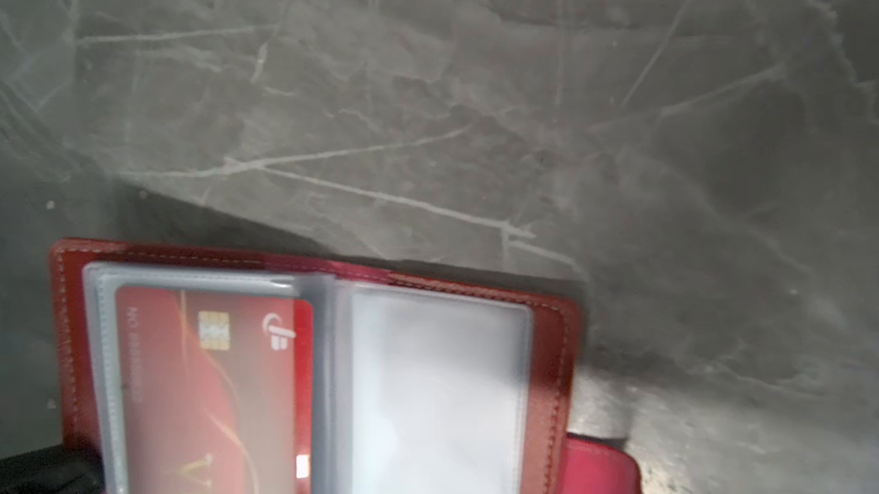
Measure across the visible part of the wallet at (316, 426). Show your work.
True size ≈ 18.4 cm
Edge pixels: (62, 391), (638, 471)
Apparent size = √((638 − 62)² + (471 − 391)²) = 582 px
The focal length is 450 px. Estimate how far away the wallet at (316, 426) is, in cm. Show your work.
Distance from the camera = focal length × true size / apparent size = 450 × 18.4 / 582 = 14.2 cm
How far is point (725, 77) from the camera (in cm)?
11.3
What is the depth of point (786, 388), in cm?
12.5
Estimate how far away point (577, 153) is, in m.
0.122
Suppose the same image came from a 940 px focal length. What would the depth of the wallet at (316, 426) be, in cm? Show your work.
Distance from the camera = focal length × true size / apparent size = 940 × 18.4 / 582 = 29.7 cm
